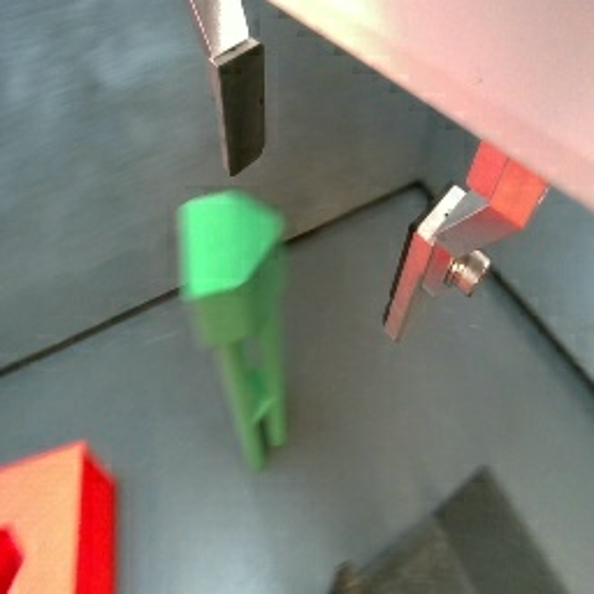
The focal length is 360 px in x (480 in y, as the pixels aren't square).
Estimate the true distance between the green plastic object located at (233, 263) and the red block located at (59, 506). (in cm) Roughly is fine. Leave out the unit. 15
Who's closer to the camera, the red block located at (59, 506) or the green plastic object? green plastic object
